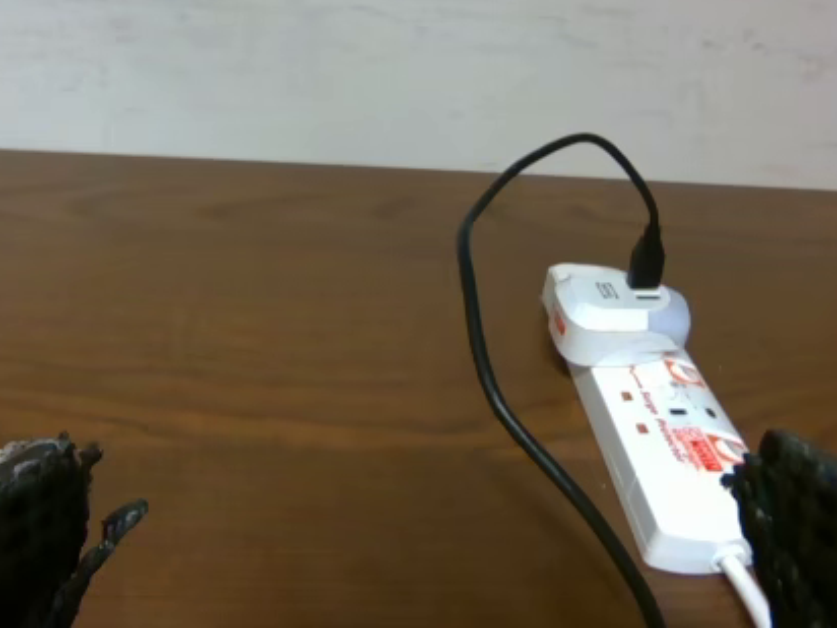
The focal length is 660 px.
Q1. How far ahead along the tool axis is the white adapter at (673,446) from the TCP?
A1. About 17.2 cm.

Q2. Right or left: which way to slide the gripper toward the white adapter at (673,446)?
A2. Right.

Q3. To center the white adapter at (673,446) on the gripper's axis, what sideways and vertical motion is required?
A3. Right: 12.6 cm, down: 13.5 cm.

